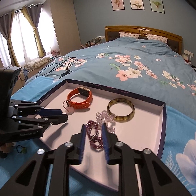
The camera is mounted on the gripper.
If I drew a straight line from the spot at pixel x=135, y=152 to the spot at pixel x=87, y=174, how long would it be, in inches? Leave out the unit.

3.7

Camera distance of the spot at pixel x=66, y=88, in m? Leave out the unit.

0.297

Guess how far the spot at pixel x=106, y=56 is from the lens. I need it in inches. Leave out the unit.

25.3

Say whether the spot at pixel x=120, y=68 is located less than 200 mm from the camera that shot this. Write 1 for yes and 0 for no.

0

